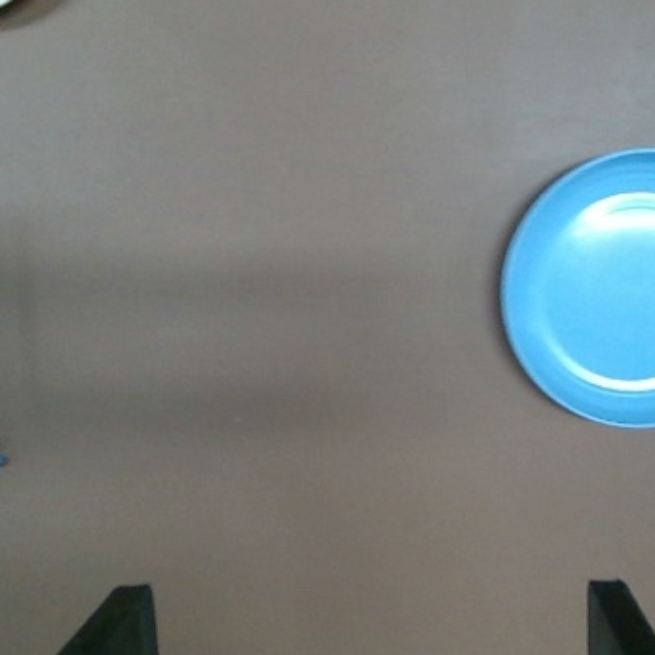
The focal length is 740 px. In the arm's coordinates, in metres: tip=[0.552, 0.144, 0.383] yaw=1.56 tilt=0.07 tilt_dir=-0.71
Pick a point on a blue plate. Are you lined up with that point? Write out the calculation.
Blue plate: at (648, 264)
Spot straight below the gripper: (425, 318)
Error right in the image: about 0.162 m
Error up in the image: about 0.038 m
Image right, in the arm's axes = (cos(yaw), sin(yaw)) = (cos(1.56), sin(1.56)) = (0.011, 1.000)
Image up, in the arm's axes = (-sin(yaw), cos(yaw)) = (-1.000, 0.011)
Move = error right * image right + error up * image up = 0.162 * (0.011, 1.000) + 0.038 * (-1.000, 0.011) = (-0.036, 0.162) m
Goal = tip + move = (0.552, 0.144) + (-0.036, 0.162) = (0.516, 0.306) m
Distance to move = sqrt((-0.036)^2 + 0.162^2) = 0.166 m
Lined up (within 0.02 m)? 0.166 >= 0.02, so no
